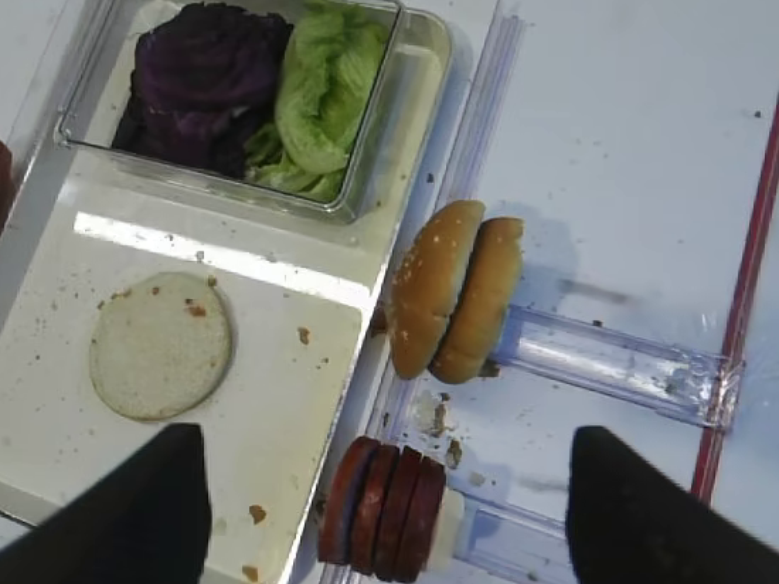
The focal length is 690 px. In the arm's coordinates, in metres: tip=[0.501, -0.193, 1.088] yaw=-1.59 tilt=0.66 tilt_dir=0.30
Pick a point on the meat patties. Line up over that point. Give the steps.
Meat patties: pixel (385, 501)
Where the gripper would land: (501, 464)
Error right in the image: about -0.051 m
Error up in the image: about -0.017 m
Image right, in the arm's axes = (cos(yaw), sin(yaw)) = (cos(-1.59), sin(-1.59)) = (-0.019, -1.000)
Image up, in the arm's axes = (-sin(yaw), cos(yaw)) = (1.000, -0.019)
Move = error right * image right + error up * image up = -0.051 * (-0.019, -1.000) + (-0.017) * (1.000, -0.019) = (-0.016, 0.051) m
Goal = tip + move = (0.501, -0.193) + (-0.016, 0.051) = (0.485, -0.142) m
Distance to move = sqrt((-0.016)^2 + 0.051^2) = 0.053 m
Lined up before the move (within 0.02 m)? 0.053 >= 0.02, so no
